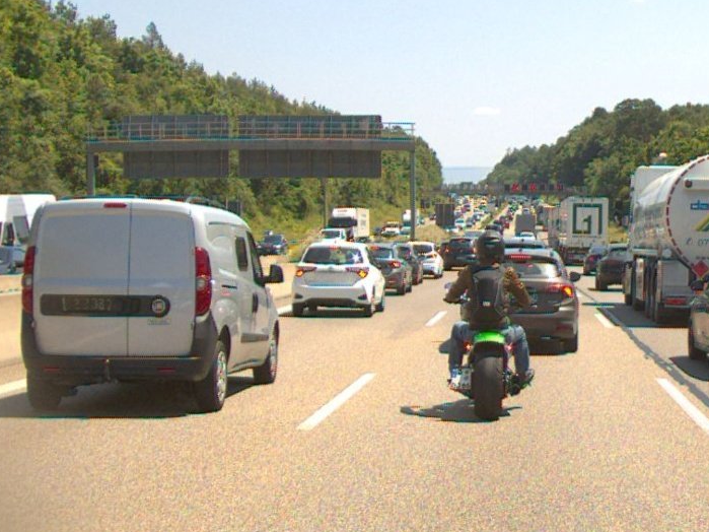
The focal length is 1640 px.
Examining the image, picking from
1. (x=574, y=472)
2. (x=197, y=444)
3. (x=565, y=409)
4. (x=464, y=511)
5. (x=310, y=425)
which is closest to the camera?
(x=464, y=511)

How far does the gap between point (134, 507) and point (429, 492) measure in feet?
5.90

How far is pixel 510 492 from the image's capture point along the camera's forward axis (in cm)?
1029

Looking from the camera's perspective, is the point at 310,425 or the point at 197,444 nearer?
the point at 197,444

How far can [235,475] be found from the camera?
1115 centimetres

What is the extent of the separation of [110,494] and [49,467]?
143cm

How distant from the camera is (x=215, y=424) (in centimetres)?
1439

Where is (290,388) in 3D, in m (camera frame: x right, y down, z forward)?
(-0.67, 1.26, 18.01)

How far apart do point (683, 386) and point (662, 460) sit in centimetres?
664

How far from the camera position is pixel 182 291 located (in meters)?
14.7

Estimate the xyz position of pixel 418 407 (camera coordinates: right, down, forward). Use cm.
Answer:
(62, 129, 1575)

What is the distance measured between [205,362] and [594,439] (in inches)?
142

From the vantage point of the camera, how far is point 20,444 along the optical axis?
42.7ft

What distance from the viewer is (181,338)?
48.3 feet

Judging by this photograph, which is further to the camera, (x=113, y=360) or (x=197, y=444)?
(x=113, y=360)

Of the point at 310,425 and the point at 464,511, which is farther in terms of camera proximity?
the point at 310,425

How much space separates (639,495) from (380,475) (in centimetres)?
184

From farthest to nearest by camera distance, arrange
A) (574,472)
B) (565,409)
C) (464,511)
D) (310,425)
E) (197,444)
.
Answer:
(565,409) > (310,425) > (197,444) > (574,472) > (464,511)

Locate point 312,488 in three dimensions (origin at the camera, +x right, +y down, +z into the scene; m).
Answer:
(-0.26, 1.35, 10.59)

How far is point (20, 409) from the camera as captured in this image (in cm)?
1568

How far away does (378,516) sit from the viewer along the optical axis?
9389mm

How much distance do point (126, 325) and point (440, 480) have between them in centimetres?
468

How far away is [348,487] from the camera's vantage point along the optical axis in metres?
10.6
